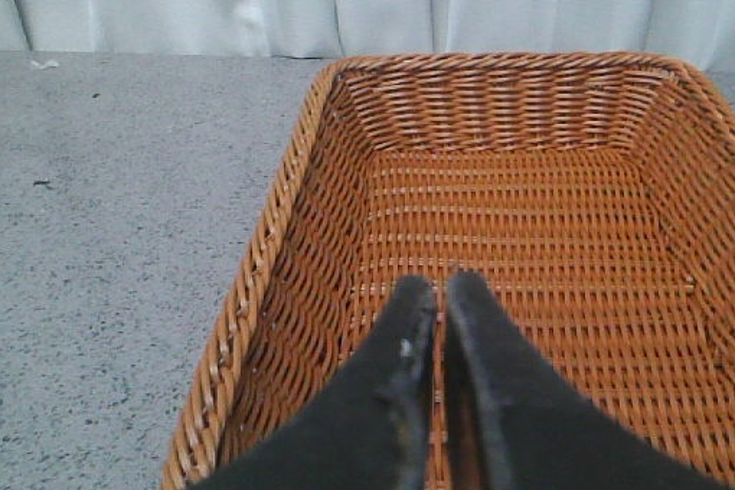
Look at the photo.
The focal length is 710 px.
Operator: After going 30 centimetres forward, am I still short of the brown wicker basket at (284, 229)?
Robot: Nope
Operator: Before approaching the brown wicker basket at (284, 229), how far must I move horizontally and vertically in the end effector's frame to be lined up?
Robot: Shift 64 millimetres to the left and 66 millimetres down.
